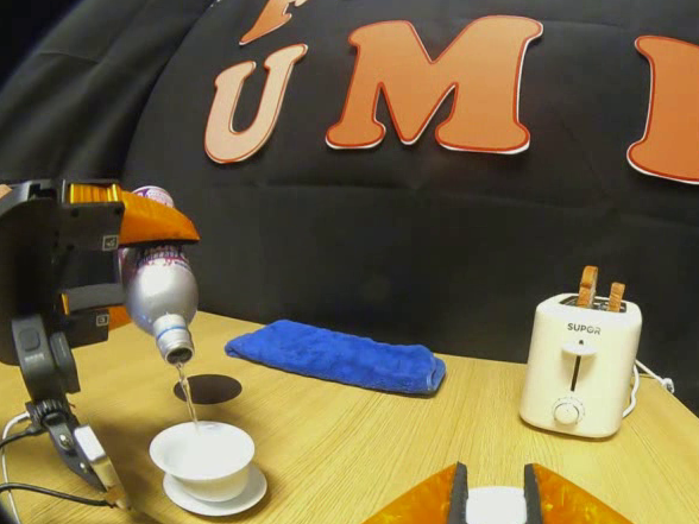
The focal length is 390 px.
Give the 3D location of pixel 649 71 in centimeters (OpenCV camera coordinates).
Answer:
(42.9, -38.0, 40.1)

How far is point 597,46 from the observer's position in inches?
17.36

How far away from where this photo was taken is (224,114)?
2.750ft

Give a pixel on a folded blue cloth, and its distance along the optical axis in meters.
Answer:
(335, 357), 0.580 meters

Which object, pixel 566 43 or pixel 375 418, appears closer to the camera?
pixel 375 418

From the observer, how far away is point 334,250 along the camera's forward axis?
2.331 ft

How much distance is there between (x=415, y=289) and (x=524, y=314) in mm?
193

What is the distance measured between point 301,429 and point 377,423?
0.293 ft

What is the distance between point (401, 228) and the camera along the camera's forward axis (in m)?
0.644

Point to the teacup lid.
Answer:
(496, 512)

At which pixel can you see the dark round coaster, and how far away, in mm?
[214, 387], 483 mm

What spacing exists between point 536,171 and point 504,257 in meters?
0.165

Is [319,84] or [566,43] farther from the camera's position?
[319,84]

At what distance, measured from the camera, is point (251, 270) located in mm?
803

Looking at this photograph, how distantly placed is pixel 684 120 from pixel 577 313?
0.421 metres

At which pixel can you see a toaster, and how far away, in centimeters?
(579,365), 32.8 centimeters

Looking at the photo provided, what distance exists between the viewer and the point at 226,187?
82.3 cm

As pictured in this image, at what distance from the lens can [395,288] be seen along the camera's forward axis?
66.3cm

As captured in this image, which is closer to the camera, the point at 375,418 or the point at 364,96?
the point at 375,418

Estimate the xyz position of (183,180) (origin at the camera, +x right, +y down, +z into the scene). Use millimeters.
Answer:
(-448, -240, 903)

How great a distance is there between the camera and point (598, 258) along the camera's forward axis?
0.493 m
